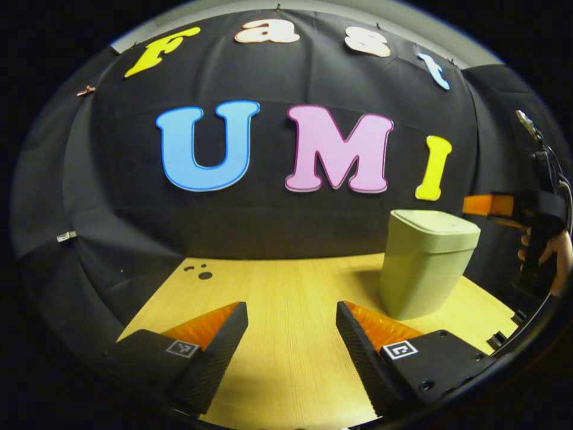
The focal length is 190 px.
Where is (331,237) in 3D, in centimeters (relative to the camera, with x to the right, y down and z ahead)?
(16.3, 9.5, 68.6)

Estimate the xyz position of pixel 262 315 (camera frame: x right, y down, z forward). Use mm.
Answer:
(-68, 301, 447)

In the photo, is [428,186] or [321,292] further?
[428,186]

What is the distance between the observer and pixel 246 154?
1.789 ft

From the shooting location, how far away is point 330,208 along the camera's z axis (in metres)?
0.633

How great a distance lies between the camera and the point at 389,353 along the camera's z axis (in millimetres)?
57

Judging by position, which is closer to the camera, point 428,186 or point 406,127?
point 406,127

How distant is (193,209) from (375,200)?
63.0 centimetres

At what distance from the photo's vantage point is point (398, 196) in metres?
0.621

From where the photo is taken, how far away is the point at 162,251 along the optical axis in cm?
67.1

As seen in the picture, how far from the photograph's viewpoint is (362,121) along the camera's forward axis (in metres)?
0.526

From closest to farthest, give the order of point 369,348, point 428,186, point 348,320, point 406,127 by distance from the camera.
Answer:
point 369,348, point 348,320, point 406,127, point 428,186

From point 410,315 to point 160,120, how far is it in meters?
0.977

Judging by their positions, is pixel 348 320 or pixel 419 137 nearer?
pixel 348 320

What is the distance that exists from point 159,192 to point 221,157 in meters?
0.269

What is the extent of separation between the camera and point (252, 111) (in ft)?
1.639

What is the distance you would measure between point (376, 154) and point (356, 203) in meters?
0.204

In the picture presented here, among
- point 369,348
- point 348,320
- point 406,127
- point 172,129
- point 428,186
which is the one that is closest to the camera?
point 369,348

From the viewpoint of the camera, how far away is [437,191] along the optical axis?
0.614 meters

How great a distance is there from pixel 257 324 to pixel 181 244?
1.545 feet

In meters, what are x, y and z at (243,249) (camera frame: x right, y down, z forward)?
(-0.162, 0.146, 0.700)

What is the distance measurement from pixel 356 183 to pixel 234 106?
47.6 cm

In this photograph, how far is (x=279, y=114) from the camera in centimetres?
51.3
